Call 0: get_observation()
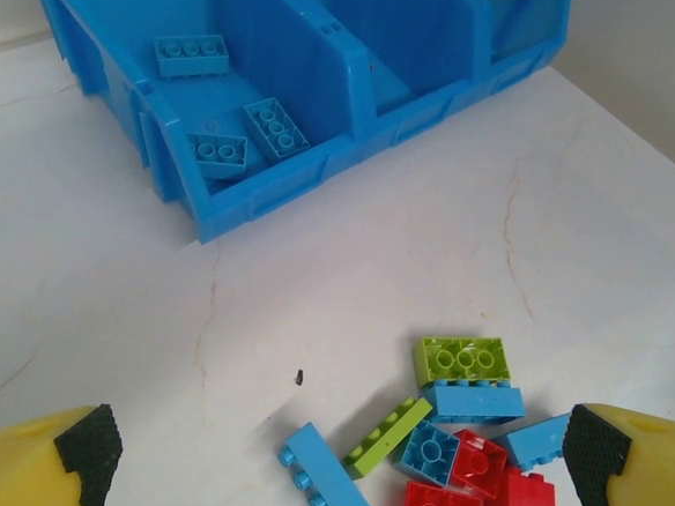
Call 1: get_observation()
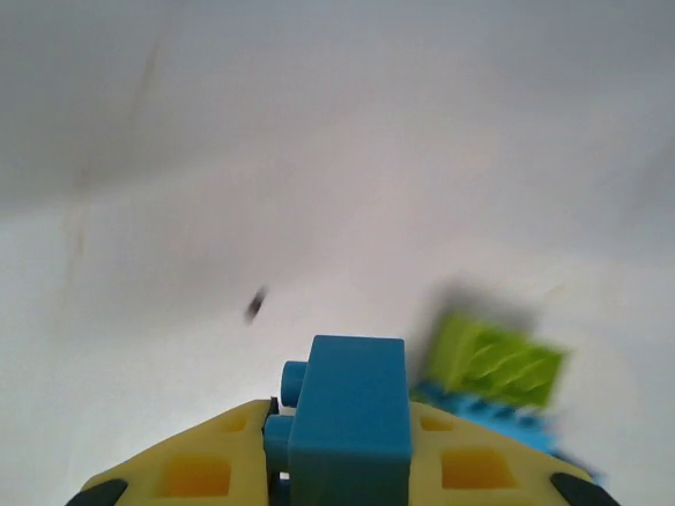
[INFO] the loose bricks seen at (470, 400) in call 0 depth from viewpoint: 30.0 centimeters.
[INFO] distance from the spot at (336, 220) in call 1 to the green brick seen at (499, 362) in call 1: 9.8 centimeters.
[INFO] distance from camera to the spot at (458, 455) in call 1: 7.0 centimeters.
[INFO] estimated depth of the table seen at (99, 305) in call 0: 31.1 centimeters.
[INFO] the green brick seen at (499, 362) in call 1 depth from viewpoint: 20.6 centimeters.
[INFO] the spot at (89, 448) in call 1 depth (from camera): 16.1 centimeters.
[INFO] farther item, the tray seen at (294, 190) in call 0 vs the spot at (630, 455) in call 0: The tray seen at (294, 190) in call 0.
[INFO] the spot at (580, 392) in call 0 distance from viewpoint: 35.6 centimeters.
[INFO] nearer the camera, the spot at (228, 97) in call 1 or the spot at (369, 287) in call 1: The spot at (228, 97) in call 1.
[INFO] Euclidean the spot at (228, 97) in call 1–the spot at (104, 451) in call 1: 13.7 centimeters.
